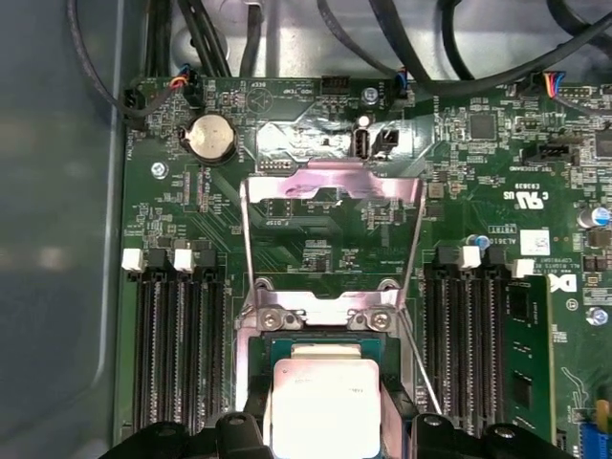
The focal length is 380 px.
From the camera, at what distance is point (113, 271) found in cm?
16.3

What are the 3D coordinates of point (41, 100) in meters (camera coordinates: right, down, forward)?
(-0.084, -0.042, 0.120)

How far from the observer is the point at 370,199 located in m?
0.17

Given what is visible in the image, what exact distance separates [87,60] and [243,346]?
0.13m

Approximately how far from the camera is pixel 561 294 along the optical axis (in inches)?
6.61

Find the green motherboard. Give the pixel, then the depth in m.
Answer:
[459, 172], 0.172 m

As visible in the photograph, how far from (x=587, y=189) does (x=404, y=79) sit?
0.10 meters

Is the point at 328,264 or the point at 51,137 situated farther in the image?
the point at 328,264

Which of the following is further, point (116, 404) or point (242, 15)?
point (242, 15)

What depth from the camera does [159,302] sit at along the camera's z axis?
163 millimetres

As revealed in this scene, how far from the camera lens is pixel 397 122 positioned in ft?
0.57

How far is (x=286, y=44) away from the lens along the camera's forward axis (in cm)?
19.1

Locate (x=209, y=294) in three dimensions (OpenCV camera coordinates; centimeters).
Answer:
(-4.1, 2.6, 16.4)

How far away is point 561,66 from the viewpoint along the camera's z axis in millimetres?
187

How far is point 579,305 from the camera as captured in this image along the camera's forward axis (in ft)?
0.55

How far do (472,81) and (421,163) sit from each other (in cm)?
4.1

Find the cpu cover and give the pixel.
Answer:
[330, 182]

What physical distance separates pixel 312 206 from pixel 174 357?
88mm

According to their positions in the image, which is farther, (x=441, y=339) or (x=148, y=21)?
(x=148, y=21)
